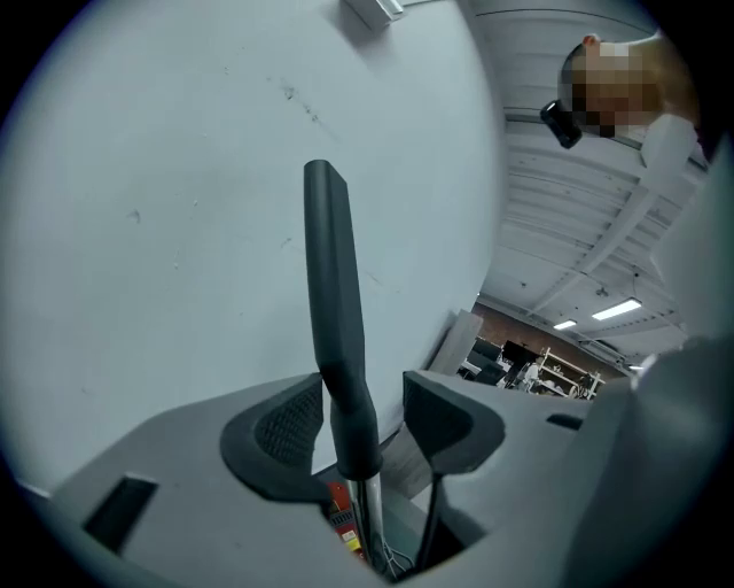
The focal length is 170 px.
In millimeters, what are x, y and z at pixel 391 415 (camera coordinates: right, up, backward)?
(137, -699, -861)

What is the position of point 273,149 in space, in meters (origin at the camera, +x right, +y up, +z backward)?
(-0.101, 0.154, -0.142)

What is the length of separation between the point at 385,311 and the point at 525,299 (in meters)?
5.292

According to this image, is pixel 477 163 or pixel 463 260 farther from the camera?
pixel 463 260

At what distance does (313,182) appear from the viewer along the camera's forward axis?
9.2 cm

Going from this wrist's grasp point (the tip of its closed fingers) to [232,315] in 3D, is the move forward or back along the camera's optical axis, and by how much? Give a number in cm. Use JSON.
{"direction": "forward", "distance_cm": 6.5}

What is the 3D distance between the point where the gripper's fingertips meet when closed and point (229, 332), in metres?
0.190

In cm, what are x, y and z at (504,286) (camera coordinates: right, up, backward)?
(362.2, 15.8, -390.4)

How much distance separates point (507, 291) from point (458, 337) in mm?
4555

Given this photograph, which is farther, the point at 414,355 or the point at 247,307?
the point at 414,355

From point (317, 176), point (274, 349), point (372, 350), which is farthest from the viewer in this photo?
point (372, 350)

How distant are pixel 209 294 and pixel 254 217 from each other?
97 millimetres

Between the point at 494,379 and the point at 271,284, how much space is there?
3.606 meters

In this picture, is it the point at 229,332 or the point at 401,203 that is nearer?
the point at 229,332

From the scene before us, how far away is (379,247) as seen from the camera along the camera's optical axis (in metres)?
0.319

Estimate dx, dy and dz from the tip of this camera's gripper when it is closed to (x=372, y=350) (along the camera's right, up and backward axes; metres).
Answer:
(0.004, -0.098, -0.325)

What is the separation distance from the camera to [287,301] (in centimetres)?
22.3

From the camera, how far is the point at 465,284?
0.990 m

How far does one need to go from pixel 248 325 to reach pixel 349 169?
0.827 feet

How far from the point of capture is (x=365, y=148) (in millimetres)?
218

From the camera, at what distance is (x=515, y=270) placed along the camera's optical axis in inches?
117.11

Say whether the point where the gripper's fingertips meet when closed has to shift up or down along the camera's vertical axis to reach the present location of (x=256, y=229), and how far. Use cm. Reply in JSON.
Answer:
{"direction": "up", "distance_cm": 12.3}

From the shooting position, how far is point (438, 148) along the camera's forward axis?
34.5cm

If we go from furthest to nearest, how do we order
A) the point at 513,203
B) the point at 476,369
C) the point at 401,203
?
the point at 476,369 > the point at 513,203 > the point at 401,203

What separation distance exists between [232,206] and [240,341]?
0.163 meters

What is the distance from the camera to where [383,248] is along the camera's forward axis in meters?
0.330

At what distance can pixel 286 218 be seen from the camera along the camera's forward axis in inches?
7.26
